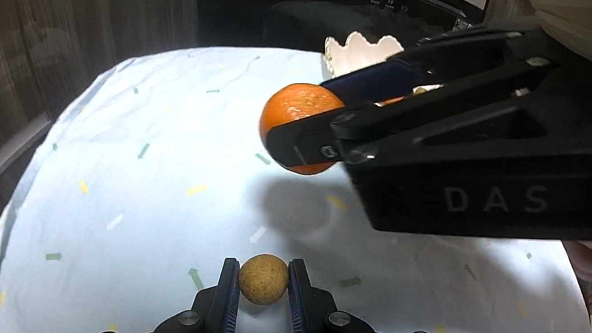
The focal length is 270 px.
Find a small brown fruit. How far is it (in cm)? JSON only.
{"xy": [265, 273], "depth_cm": 11.1}
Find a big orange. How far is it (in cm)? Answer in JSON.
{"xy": [295, 102], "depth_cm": 11.5}
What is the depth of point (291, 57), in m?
0.355
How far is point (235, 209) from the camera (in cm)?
18.1
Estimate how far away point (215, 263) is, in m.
0.154
